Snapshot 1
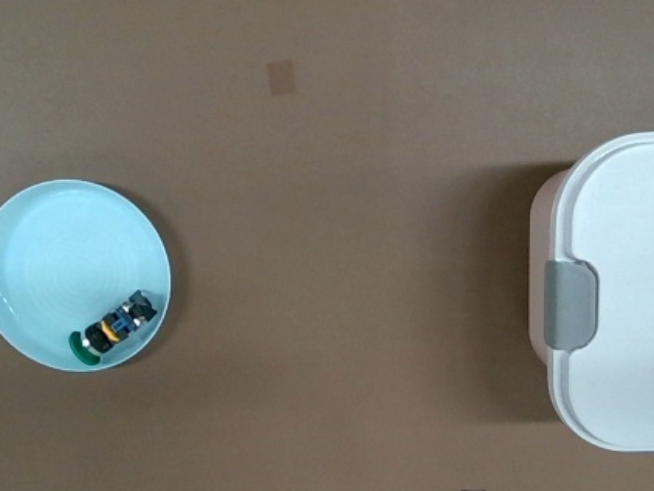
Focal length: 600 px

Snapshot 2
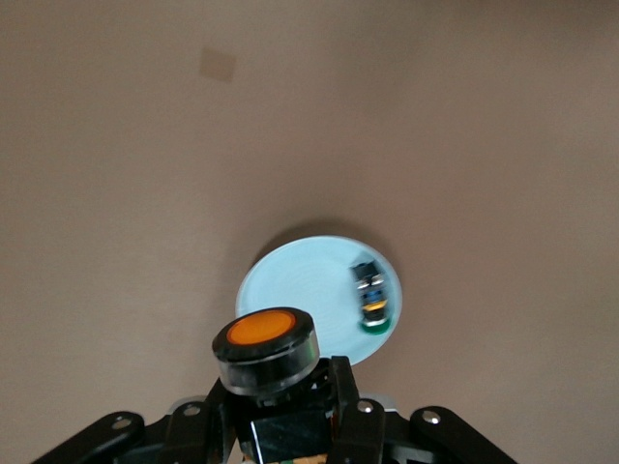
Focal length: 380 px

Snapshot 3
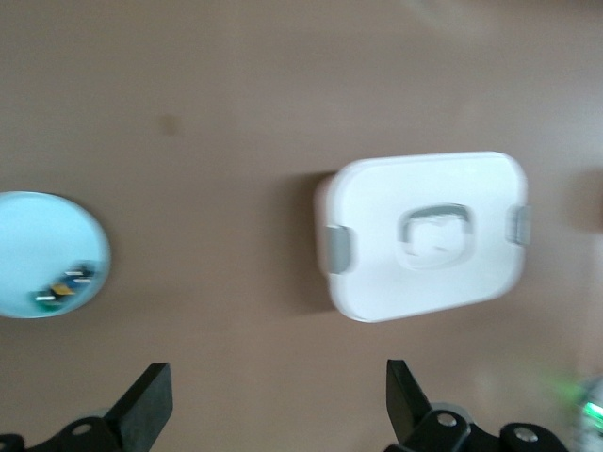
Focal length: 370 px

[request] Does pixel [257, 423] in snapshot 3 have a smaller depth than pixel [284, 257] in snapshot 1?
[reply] No.
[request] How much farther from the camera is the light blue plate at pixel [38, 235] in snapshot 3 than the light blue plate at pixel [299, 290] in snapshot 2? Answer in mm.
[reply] 101mm.
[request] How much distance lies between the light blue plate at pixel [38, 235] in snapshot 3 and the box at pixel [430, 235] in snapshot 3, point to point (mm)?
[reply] 579mm.
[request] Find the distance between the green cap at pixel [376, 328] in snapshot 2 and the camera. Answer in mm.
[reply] 423mm.
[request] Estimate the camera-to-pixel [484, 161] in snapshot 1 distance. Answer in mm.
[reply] 570mm.
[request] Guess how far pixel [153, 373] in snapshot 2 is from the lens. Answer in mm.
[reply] 464mm.
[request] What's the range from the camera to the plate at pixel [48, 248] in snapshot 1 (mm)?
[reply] 577mm.
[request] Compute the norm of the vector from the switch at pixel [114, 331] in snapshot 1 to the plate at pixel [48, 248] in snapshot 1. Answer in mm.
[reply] 108mm.
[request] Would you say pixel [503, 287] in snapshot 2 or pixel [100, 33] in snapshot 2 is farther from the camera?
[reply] Pixel [503, 287] in snapshot 2.
